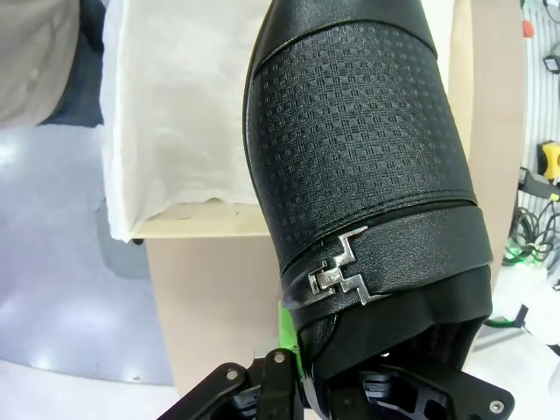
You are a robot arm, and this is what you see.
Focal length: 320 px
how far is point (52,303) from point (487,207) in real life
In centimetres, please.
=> 183.7
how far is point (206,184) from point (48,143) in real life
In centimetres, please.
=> 120.0
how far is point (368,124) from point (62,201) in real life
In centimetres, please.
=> 147.8
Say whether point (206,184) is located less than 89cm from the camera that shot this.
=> Yes
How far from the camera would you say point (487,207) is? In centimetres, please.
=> 46.0
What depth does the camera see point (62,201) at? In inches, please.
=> 45.7
